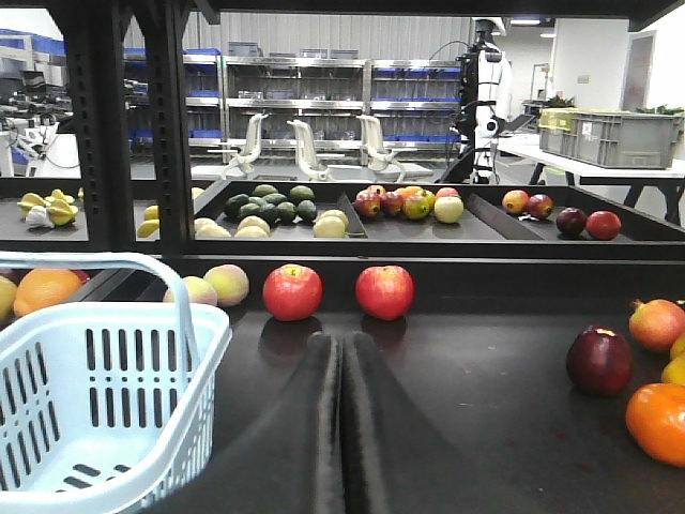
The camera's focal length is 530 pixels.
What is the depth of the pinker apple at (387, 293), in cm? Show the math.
Real span ≈ 9.5 cm
Edges: (355, 293), (413, 293)
Span in pixels = 413 - 355 = 58 px
Distance from the camera = focal length * real span / span in pixels = 530 * 9.5 / 58 = 86.8 cm
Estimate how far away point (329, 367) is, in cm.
9.8
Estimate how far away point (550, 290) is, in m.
0.984
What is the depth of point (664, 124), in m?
2.154
